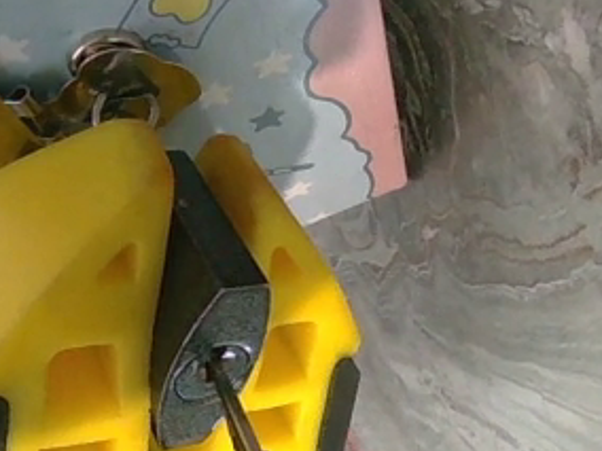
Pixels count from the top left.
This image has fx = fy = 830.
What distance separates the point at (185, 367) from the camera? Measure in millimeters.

105 mm

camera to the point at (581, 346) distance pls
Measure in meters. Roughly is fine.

0.14 m

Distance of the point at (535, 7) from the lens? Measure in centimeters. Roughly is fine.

13 cm

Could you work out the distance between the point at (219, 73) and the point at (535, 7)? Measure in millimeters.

49 mm

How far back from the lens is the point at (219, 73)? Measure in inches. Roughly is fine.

5 in

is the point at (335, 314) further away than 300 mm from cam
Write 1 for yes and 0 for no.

0

